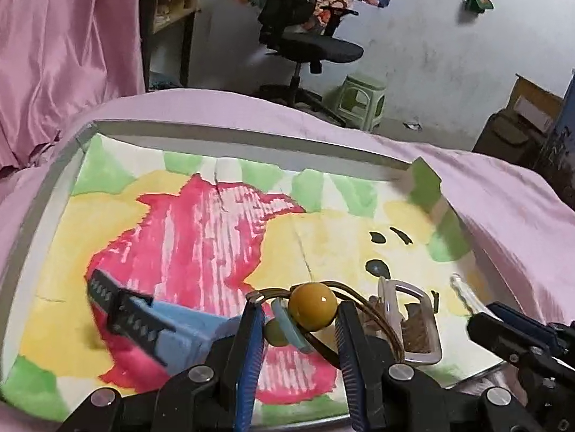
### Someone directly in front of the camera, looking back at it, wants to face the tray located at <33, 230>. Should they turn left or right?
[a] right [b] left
a

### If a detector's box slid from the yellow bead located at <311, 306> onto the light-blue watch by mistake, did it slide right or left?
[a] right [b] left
b

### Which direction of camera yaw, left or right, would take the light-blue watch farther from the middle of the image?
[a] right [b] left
a

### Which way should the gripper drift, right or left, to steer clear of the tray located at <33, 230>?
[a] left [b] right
b

